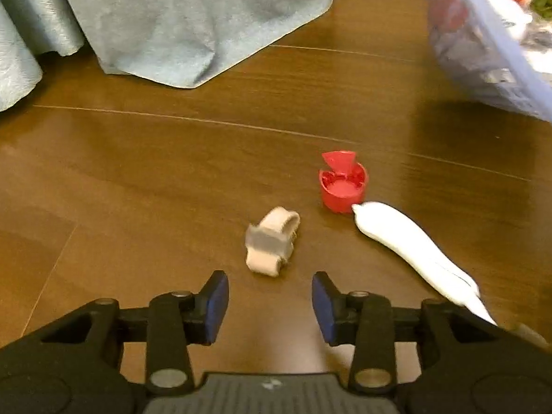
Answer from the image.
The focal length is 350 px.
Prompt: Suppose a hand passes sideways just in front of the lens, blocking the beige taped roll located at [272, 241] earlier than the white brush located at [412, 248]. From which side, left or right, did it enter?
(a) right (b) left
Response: b

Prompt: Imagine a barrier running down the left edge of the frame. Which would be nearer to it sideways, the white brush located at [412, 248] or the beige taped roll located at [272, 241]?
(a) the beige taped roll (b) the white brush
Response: a

